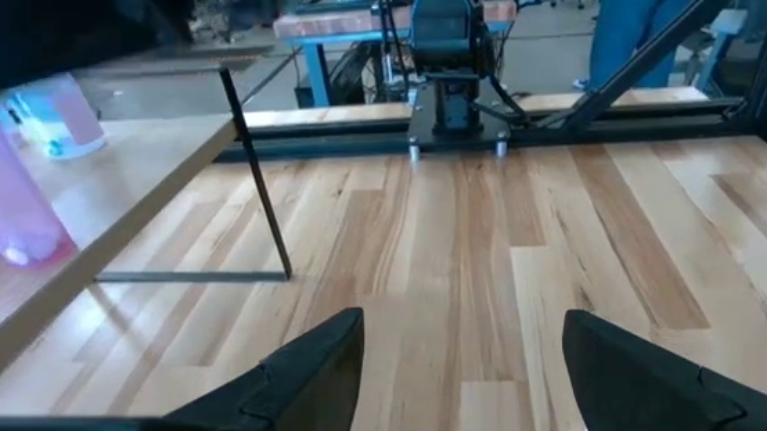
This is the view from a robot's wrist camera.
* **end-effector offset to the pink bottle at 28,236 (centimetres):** left 16.7 / up 0.3 / forward 6.7
